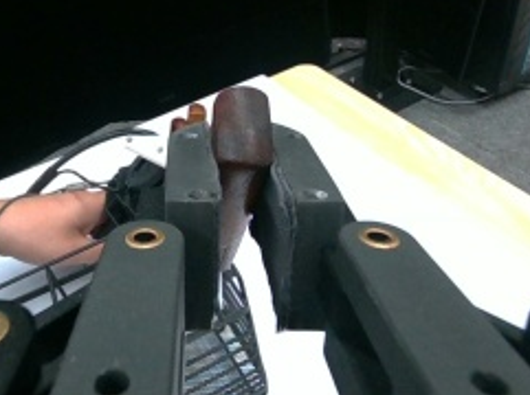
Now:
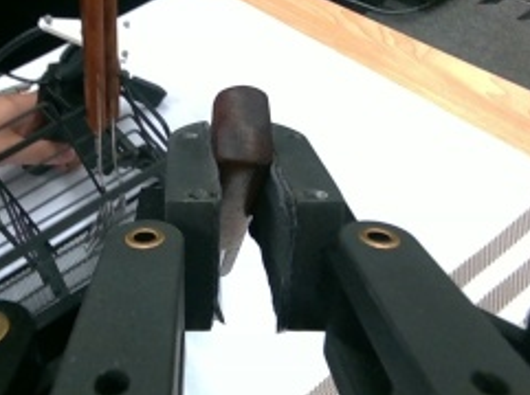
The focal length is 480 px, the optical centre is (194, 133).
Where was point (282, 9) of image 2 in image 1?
[346, 117]
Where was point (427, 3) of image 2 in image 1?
[486, 96]
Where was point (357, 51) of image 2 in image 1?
[423, 174]
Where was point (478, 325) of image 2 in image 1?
on the gripper
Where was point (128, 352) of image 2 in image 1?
on the gripper
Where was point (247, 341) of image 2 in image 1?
out of view
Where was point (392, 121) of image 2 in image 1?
[461, 263]
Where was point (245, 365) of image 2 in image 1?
out of view
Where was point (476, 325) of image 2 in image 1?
on the gripper
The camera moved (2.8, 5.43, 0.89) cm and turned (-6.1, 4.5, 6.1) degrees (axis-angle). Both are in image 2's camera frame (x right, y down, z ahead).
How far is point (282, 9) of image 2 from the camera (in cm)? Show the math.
Same point in image 1: (346, 117)
Lens distortion: small
Corrected for the turn = (346, 117) rotated by (6.1, -4.5, -6.1) degrees = (302, 52)
Parallax in y = 52 − 9 = 43 px
Pixels from centre = 52 − 133 = -81 px
Depth = (focal length × move down − pixels from centre × move ahead) / parallax = (480 × 5.43 − (-81) × 0.89) / 43 = (2606.4 − (-72.09)) / 43 = 2678.49 / 43 = 62.3 cm
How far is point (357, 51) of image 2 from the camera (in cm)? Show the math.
Same point in image 1: (423, 174)
Lens distortion: small
Corrected for the turn = (423, 174) rotated by (6.1, -4.5, -6.1) degrees = (378, 101)
Parallax in y = 101 − 51 = 50 px
Pixels from centre = 101 − 133 = -32 px
Depth = (focal length × move down − pixels from centre × move ahead) / parallax = (480 × 5.43 − (-32) × 0.89) / 50 = (2606.4 − (-28.48)) / 50 = 2634.88 / 50 = 52.7 cm
